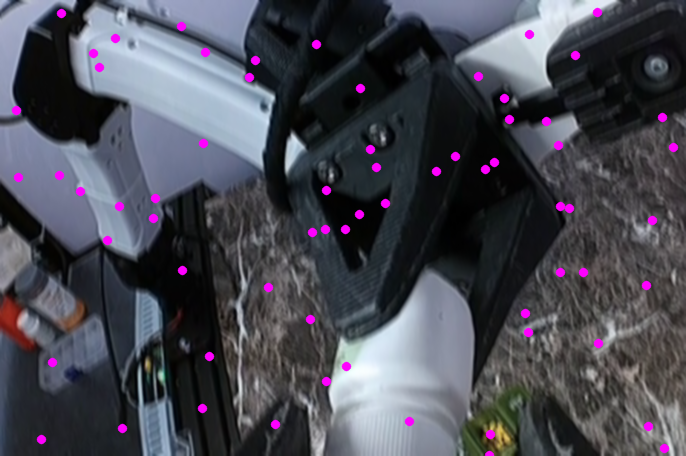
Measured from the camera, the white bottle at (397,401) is four inches away.
